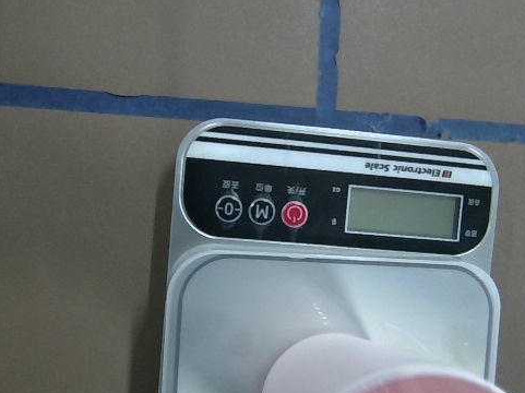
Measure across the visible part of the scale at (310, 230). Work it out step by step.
True size ≈ 14.4 cm
Opposite edges: (166, 301), (498, 326)
Size in pixels = √((498 - 166)² + (326 - 301)²) = 333 px
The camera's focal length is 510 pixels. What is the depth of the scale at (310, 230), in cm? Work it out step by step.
Depth = focal length × true size / size in pixels = 510 × 14.4 / 333 = 22.1 cm
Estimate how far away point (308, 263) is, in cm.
21.1
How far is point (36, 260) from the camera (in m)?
0.231
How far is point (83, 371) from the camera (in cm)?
23.6
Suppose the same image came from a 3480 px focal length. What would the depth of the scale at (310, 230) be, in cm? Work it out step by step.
Depth = focal length × true size / size in pixels = 3480 × 14.4 / 333 = 150.5 cm
